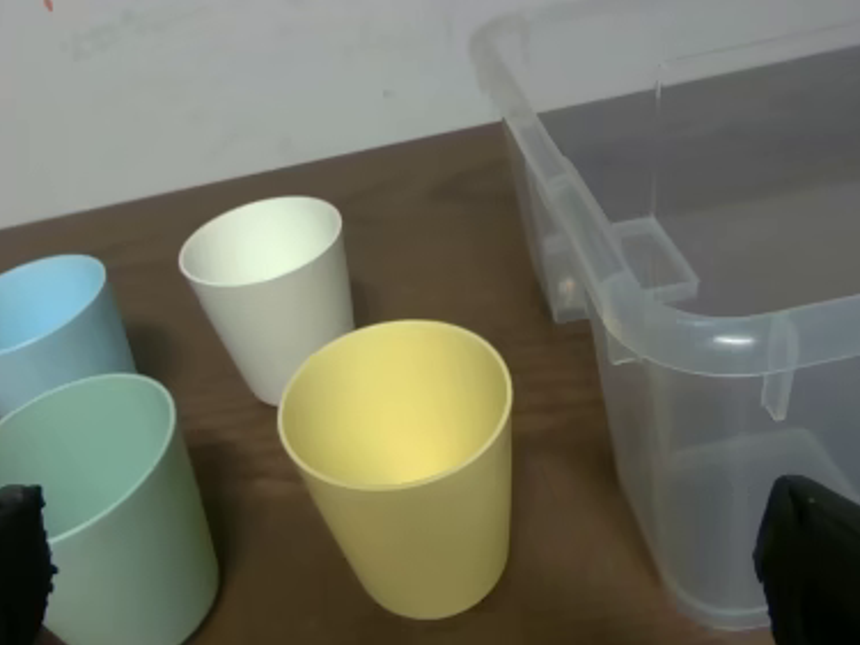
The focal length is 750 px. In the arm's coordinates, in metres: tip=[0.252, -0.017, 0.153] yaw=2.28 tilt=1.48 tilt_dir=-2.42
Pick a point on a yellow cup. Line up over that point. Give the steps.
Yellow cup: at (395, 402)
Spot straight below the gripper: below the picture
Offset right in the picture ≈ -0.016 m
Offset up in the picture ≈ 0.148 m
Picture right, in the arm's axes = (cos(yaw), sin(yaw)) = (cos(2.28), sin(2.28)) = (-0.651, 0.759)
Picture up, in the arm's axes = (-sin(yaw), cos(yaw)) = (-0.759, -0.651)
Move = offset right · picture right + offset up · picture up = -0.016 · (-0.651, 0.759) + 0.148 · (-0.759, -0.651) = (-0.102, -0.108) m
Target = tip + move = (0.252, -0.017) + (-0.102, -0.108) = (0.150, -0.125) m
Length of the move = √((-0.102)² + (-0.108)²) = 0.149 m
Lined up already (within 0.02 m)? 0.149 ≥ 0.02, so no
